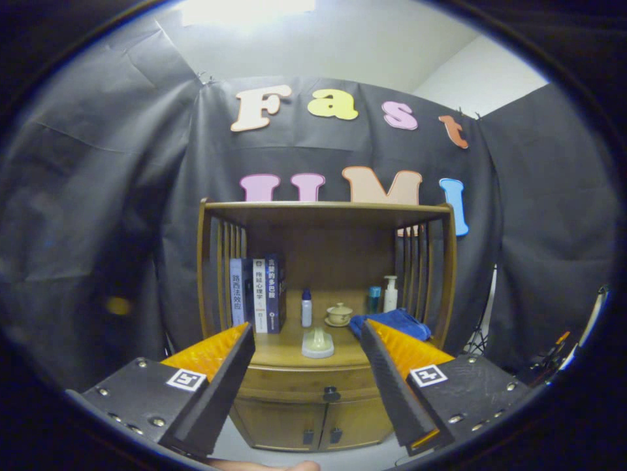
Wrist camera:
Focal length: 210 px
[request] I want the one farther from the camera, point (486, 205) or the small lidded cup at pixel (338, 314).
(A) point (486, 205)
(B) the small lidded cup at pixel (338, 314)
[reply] (A) point (486, 205)
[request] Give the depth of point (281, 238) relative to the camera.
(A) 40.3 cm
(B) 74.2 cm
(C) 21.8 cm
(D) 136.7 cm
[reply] (B) 74.2 cm
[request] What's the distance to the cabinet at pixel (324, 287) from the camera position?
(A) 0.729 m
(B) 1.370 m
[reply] (A) 0.729 m
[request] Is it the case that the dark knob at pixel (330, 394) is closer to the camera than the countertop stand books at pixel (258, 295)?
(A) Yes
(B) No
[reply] (A) Yes
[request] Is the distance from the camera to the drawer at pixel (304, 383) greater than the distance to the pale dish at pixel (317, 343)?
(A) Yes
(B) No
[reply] (B) No
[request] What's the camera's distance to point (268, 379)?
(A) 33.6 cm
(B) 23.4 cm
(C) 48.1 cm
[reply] (A) 33.6 cm
